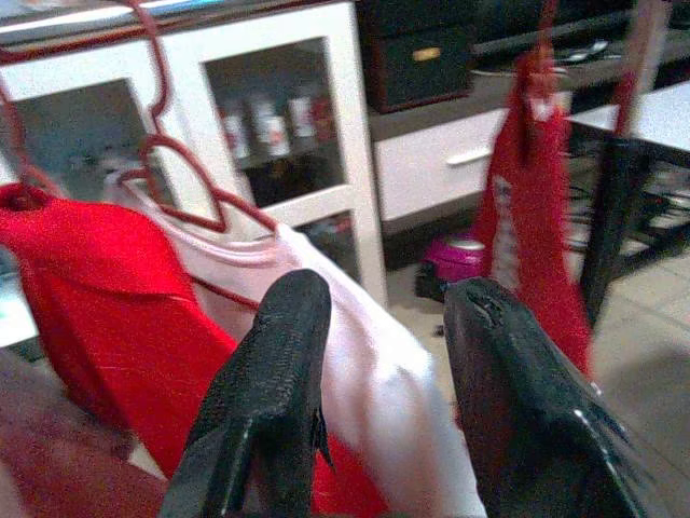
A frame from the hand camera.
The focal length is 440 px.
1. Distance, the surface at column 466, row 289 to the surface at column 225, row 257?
I'd say 24.4 cm.
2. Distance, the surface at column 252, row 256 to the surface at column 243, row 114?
I'd say 69.3 cm.
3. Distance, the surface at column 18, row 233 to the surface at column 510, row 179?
I'd say 35.4 cm.
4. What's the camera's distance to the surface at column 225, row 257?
Around 30.5 cm.
